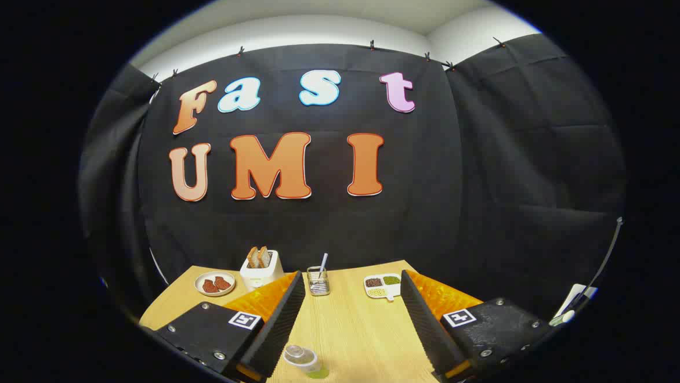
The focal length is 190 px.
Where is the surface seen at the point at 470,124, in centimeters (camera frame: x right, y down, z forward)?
(65.1, -39.8, 73.8)

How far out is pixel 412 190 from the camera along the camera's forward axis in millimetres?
808

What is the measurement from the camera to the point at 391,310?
46.5 cm

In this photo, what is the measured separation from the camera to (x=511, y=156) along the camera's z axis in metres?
0.55

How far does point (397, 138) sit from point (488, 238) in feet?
2.25

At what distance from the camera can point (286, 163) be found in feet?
2.48

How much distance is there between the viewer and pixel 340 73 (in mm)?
760

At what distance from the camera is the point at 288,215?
2.537ft

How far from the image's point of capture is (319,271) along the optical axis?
64.6cm

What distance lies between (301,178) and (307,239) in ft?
0.98

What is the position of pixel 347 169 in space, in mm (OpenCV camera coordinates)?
(32, -104, 783)

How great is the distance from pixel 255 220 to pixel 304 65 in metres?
0.89

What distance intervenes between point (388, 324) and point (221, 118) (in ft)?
3.75

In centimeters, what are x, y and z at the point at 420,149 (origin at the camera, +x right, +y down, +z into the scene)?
(36.7, -22.6, 80.4)

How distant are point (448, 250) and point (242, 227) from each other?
40.05 inches

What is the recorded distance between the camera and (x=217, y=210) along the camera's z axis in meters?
0.75

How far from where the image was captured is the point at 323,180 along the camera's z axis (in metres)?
0.78

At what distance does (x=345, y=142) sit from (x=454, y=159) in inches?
21.62
